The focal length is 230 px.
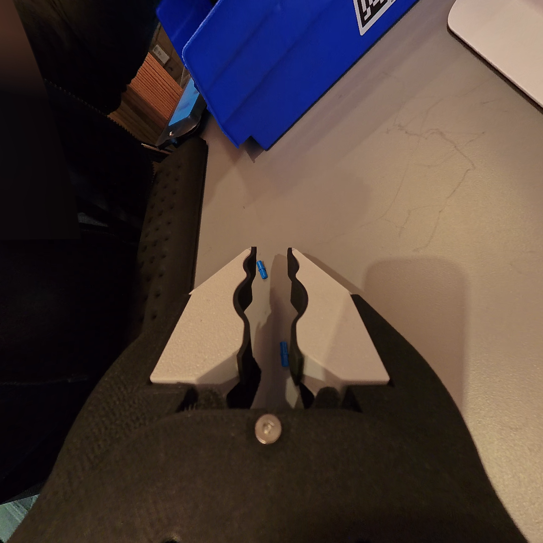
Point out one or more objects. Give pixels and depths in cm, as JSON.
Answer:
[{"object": "table", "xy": [382, 205], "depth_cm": 15.2}]

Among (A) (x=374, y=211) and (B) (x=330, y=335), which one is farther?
(A) (x=374, y=211)

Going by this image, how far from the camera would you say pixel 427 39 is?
17.1cm

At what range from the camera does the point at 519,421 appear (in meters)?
0.09

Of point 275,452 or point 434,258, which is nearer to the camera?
point 275,452

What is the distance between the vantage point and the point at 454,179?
13.2 cm

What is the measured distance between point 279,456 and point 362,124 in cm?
21.7

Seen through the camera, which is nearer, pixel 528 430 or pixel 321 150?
pixel 528 430

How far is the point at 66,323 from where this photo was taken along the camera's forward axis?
206 mm

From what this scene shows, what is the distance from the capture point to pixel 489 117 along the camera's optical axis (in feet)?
0.43

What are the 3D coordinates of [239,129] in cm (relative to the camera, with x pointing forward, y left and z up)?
(21.3, 3.0, 13.2)

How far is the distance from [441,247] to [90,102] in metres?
0.49

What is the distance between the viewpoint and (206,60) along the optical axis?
16.2cm

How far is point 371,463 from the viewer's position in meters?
0.04

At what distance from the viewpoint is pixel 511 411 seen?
3.69 inches

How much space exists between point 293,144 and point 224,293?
0.19m

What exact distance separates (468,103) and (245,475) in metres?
0.21

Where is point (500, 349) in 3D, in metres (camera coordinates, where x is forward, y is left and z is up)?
(0.101, -0.102, -0.035)
